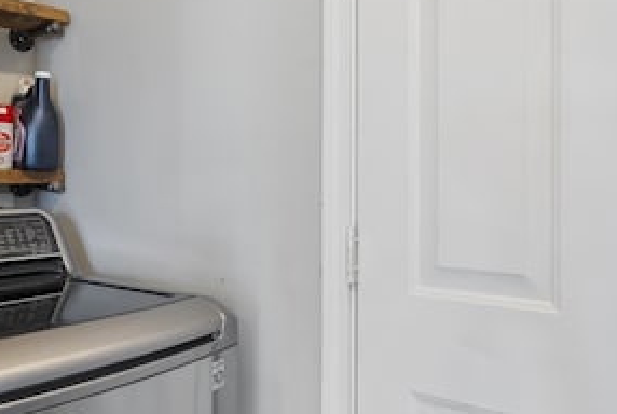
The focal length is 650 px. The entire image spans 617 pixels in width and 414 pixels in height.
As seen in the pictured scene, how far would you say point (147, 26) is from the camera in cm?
155

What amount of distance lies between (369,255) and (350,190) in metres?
0.13

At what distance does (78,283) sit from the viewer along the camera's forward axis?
1514mm

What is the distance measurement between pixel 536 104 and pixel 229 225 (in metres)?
0.67

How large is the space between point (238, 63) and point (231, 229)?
14.1 inches

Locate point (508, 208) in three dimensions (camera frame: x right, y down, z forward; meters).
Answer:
(0.31, 0.00, 1.05)

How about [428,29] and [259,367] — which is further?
[259,367]

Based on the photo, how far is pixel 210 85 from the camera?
1.42m

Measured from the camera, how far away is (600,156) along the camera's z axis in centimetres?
97

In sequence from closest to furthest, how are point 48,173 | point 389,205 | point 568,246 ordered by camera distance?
1. point 568,246
2. point 389,205
3. point 48,173

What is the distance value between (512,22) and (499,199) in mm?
279

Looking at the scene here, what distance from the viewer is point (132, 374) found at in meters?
1.07

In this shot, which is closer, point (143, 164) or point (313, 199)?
point (313, 199)

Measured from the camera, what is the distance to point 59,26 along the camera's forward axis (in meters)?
1.77

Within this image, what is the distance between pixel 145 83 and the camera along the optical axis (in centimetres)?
155

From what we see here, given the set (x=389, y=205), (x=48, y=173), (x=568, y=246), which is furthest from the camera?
(x=48, y=173)

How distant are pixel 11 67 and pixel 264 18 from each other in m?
0.90

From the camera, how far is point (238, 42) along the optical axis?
4.52ft

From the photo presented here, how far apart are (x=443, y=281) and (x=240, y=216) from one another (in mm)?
464

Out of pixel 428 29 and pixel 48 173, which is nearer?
pixel 428 29

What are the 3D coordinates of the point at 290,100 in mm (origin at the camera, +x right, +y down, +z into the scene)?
(-40, -216, 1300)

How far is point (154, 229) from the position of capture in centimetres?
155

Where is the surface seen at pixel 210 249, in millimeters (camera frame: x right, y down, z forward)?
(-221, 92, 1433)
